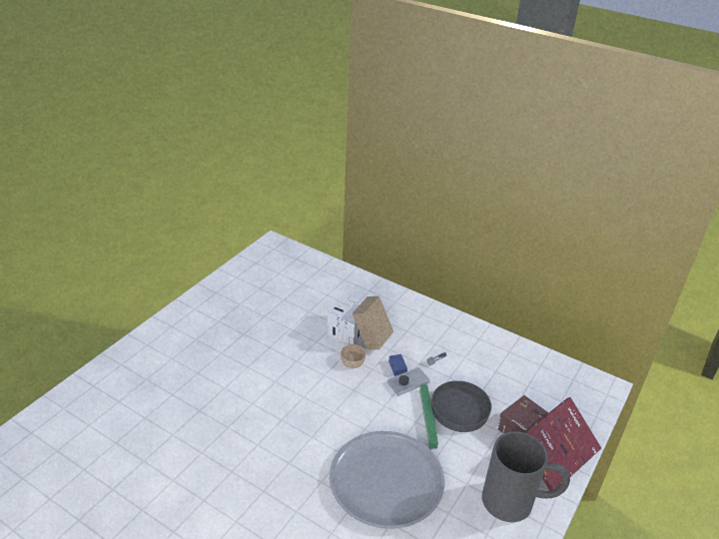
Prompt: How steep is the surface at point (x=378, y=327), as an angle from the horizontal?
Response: around 64 degrees

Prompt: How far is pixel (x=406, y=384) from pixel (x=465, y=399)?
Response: around 9.4 cm

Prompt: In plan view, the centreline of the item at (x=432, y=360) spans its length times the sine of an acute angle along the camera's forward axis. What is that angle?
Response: around 34 degrees

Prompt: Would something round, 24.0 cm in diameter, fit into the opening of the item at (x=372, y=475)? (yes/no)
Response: no

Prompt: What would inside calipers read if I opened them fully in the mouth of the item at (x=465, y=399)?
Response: around 8.8 cm

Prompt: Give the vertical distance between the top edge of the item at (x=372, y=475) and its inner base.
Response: around 0.9 cm

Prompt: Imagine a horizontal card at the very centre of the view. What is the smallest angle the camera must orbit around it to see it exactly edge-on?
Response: around 37 degrees

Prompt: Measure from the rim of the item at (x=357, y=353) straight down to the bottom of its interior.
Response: around 1.3 cm

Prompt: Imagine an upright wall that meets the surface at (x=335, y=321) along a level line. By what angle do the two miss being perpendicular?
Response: around 89 degrees

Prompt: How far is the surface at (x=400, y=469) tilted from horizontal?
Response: around 0 degrees

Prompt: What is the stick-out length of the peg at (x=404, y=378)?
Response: around 0.7 cm

